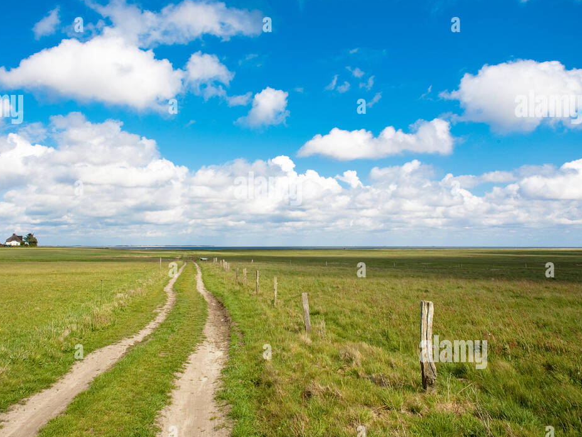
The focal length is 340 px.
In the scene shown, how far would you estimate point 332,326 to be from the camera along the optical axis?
16.7 metres

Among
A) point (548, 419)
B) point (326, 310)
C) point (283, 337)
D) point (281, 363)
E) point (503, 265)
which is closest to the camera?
point (548, 419)

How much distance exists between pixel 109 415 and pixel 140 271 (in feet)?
178

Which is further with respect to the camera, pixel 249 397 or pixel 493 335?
pixel 493 335

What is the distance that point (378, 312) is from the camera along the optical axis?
1915cm

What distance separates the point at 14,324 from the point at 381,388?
60.5 ft

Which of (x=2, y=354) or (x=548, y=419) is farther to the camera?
(x=2, y=354)

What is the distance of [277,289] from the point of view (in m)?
30.2

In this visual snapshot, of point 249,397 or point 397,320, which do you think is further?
point 397,320

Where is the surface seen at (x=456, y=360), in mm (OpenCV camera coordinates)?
(5308, 4630, 11447)

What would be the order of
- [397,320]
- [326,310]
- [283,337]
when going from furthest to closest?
[326,310], [397,320], [283,337]

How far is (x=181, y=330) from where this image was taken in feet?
52.4

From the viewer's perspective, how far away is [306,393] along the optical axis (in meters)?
8.65

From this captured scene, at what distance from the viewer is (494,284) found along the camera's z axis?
33.2m

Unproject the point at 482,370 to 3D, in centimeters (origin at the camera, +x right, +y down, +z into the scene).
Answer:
(560, 452, 1050)

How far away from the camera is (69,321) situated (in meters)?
16.7

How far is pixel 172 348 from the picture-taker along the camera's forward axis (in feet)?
43.1

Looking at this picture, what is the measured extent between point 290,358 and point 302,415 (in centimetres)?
413

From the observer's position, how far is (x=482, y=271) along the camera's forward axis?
5357 cm

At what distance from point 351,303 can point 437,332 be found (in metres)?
7.64

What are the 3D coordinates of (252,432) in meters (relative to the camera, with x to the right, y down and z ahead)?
(-0.82, 4.46, 7.03)

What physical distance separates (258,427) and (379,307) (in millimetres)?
14407

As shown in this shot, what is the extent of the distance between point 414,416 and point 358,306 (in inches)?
532
